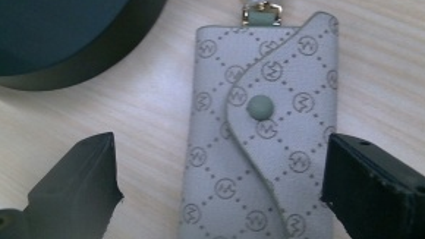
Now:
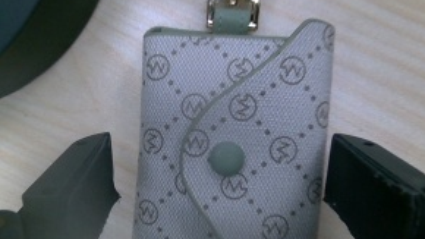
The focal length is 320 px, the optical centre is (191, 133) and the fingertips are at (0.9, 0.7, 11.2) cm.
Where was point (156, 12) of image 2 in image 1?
[204, 19]
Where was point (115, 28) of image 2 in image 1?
[173, 31]
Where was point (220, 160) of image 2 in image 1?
[255, 108]
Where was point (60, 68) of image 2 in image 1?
[131, 59]
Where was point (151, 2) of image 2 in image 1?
[200, 12]
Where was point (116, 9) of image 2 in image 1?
[174, 18]
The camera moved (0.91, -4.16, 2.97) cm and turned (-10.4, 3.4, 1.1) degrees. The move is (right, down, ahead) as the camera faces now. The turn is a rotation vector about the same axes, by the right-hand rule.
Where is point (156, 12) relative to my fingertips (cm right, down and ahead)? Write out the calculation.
Match in image 1: (204, 19)
Lens distortion: small
With the camera's turn undone = (204, 19) rotated by (10.4, -3.4, -1.1) degrees = (182, -52)
Parallax in y = -52 - 12 = -64 px
Pixels from centre = -52 - 133 = -185 px
Depth = (focal length * move down - pixels from centre * move ahead) / parallax = (320 * (-4.16) - (-185) * 2.97) / (-64) = (-1331.2 - (-549.45)) / (-64) = -781.75 / (-64) = 12.2 cm
Right of the camera = (x - centre x) * depth / focal length = (156 - 191) * 12.2 / 320 = -1.3 cm
Down from the camera = (y - centre y) * depth / focal length = (12 - 133) * 12.2 / 320 = -4.6 cm
Offset = (right, down, depth) - fingertips = (-1.3, -4.6, 12.2) - (0.9, 0.7, 11.2) = (-2.2, -5.3, 1.0) cm
Would the fingertips close on that exact spot? no
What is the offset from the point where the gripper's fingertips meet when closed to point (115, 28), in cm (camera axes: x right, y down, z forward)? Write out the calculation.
Match in image 1: (173, 31)
Lens distortion: small
With the camera's turn undone = (173, 31) rotated by (10.4, -3.4, -1.1) degrees = (149, -38)
Parallax in y = -38 - 28 = -66 px
Pixels from centre = -38 - 133 = -171 px
Depth = (focal length * move down - pixels from centre * move ahead) / parallax = (320 * (-4.16) - (-171) * 2.97) / (-66) = (-1331.2 - (-507.87)) / (-66) = -823.33 / (-66) = 12.5 cm
Right of the camera = (x - centre x) * depth / focal length = (115 - 191) * 12.5 / 320 = -3.0 cm
Down from the camera = (y - centre y) * depth / focal length = (28 - 133) * 12.5 / 320 = -4.1 cm
Offset = (right, down, depth) - fingertips = (-3.0, -4.1, 12.5) - (0.9, 0.7, 11.2) = (-3.9, -4.8, 1.3) cm
Would the fingertips close on that exact spot? no
